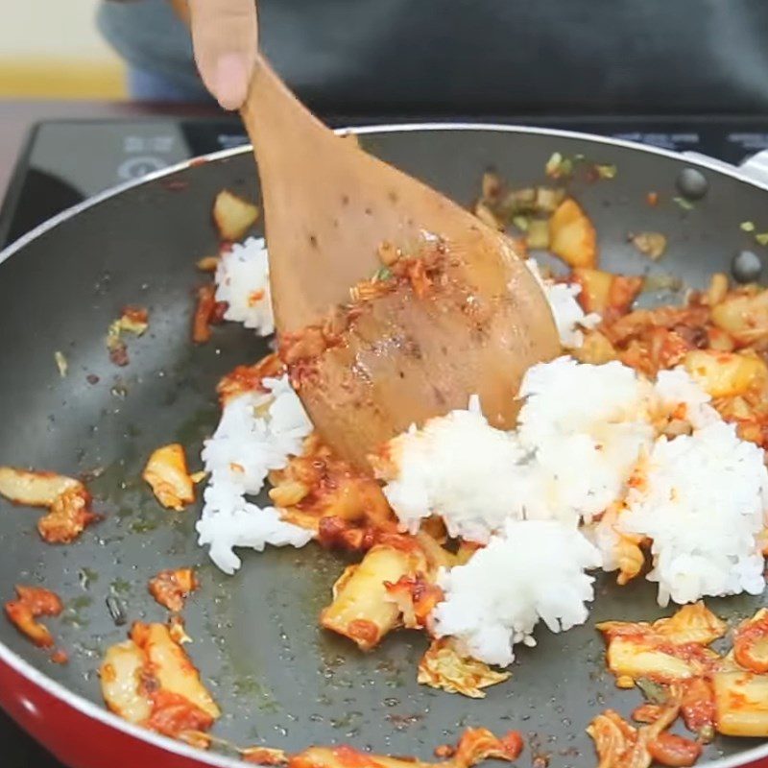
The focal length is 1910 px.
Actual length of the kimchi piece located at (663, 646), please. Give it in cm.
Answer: ~2.8 cm.
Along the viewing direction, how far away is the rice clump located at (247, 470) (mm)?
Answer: ~481 mm.
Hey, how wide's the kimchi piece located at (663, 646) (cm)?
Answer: ~1.5 cm.
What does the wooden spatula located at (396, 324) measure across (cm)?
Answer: ~6.1 cm.
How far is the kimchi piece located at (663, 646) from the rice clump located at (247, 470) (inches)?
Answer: ~4.5 in.
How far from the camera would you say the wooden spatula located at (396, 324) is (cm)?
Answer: ~47.1 cm.
